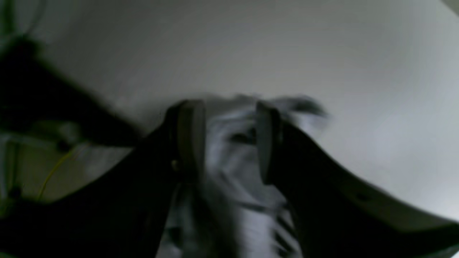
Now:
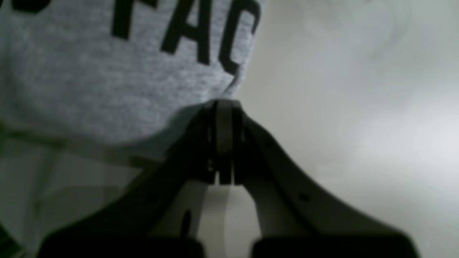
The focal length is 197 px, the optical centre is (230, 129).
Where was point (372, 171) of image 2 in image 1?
out of view
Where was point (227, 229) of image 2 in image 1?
out of view
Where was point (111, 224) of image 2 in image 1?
on the gripper
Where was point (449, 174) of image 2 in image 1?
out of view
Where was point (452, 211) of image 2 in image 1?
out of view
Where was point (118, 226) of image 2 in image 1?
on the gripper
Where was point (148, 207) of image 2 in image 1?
on the gripper
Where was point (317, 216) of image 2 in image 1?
on the gripper
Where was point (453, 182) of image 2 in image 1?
out of view
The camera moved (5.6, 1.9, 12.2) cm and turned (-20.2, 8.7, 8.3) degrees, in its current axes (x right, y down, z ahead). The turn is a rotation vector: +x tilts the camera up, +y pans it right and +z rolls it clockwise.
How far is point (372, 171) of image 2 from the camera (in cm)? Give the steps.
In image 1: out of view, so can't triangulate
Estimated depth: about 12.9 cm
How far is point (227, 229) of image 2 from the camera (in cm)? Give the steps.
In image 1: out of view, so can't triangulate
Estimated depth: about 13.0 cm
